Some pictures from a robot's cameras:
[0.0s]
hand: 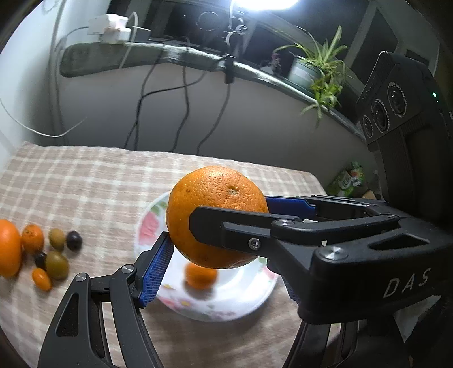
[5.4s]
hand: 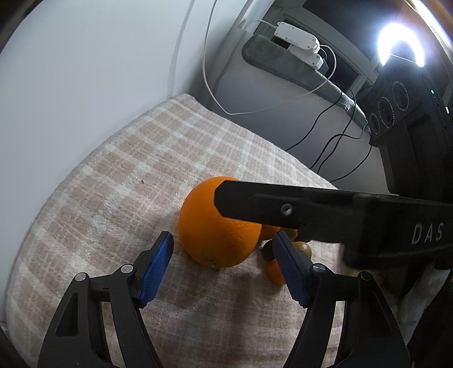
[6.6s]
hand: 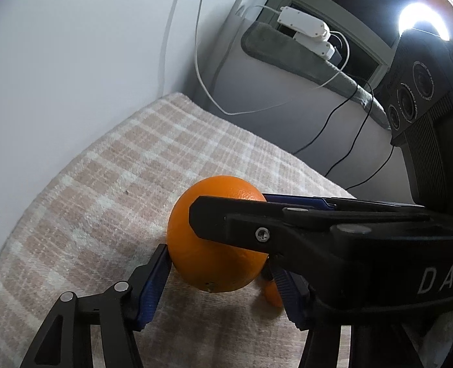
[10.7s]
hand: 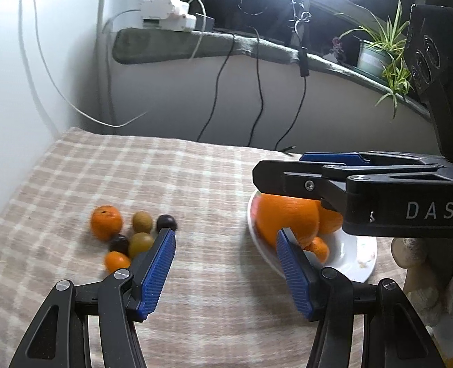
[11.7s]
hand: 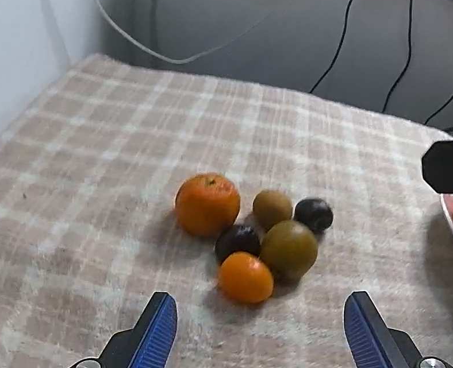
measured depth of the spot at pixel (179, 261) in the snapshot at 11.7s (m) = 0.19
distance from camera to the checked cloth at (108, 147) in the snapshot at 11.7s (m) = 0.26
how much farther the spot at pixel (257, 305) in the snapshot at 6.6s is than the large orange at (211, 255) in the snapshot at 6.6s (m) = 0.05
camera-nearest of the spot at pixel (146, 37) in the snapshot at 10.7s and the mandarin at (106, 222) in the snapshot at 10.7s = mandarin at (106, 222) in the snapshot at 10.7s
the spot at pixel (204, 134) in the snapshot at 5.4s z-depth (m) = 0.25
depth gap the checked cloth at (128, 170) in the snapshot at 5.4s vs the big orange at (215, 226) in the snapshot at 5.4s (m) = 0.05
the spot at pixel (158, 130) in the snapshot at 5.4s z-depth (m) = 0.21
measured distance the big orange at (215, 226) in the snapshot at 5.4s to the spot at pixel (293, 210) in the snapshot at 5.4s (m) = 0.05
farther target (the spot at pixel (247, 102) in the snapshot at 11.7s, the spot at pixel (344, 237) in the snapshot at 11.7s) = spot at pixel (247, 102) in the snapshot at 11.7s
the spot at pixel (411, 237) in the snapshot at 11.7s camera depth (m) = 0.23
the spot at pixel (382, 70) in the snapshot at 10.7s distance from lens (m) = 0.42
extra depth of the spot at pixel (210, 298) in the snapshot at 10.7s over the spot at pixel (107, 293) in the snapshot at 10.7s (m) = 0.12
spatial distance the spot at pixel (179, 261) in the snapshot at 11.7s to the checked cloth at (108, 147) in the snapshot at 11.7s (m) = 0.12
